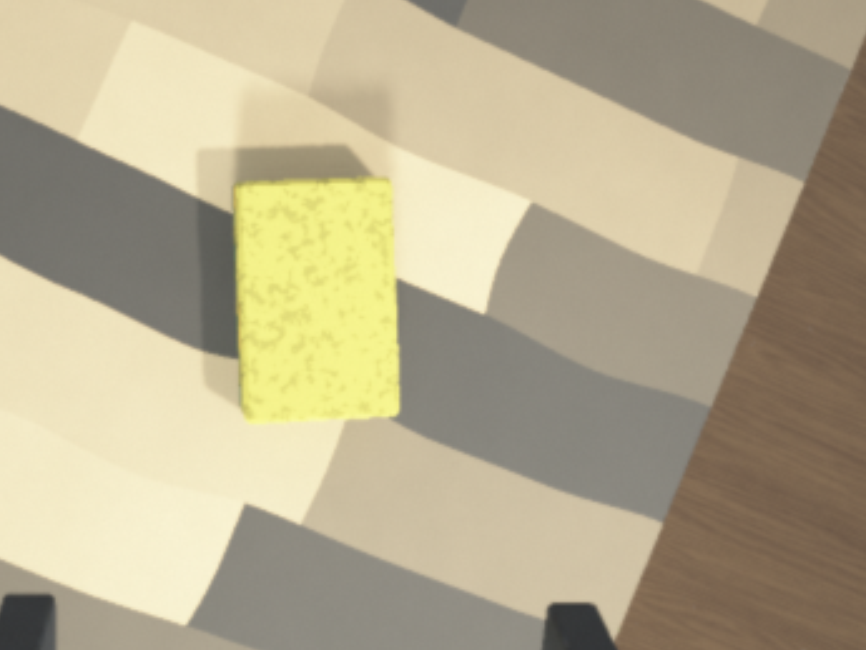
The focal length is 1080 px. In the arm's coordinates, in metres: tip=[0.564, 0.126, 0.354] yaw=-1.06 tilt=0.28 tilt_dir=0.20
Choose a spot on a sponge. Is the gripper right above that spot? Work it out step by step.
Sponge: pixel (315, 299)
Where the gripper would land: (204, 344)
Gap right in the image ≈ 0.040 m
Gap up in the image ≈ 0.021 m
Image right, in the arm's axes = (cos(yaw), sin(yaw)) = (cos(-1.06), sin(-1.06)) = (0.489, -0.872)
Image up, in the arm's axes = (-sin(yaw), cos(yaw)) = (0.872, 0.489)
Move = gap right × image right + gap up × image up = 0.040 × (0.489, -0.872) + 0.021 × (0.872, 0.489) = (0.038, -0.025) m
Target = tip + move = (0.564, 0.126) + (0.038, -0.025) = (0.602, 0.101) m
Length of the move = √(0.038² + (-0.025)²) = 0.045 m
Lined up (within 0.02 m)? 0.045 ≥ 0.02, so no
